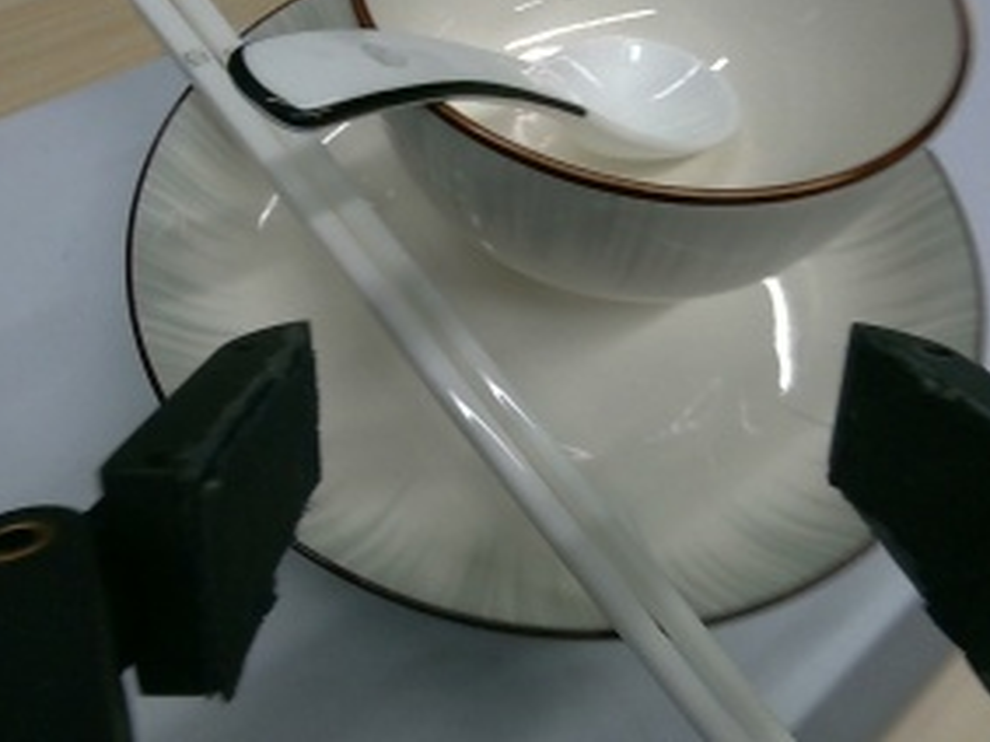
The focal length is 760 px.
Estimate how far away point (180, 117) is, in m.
0.168
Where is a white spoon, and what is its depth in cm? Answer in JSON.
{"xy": [648, 103], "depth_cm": 17.8}
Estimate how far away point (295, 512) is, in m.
0.087
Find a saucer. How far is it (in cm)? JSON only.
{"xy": [683, 390], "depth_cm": 16.9}
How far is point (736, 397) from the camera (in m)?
0.169
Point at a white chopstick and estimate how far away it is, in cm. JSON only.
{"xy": [655, 624], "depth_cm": 11.8}
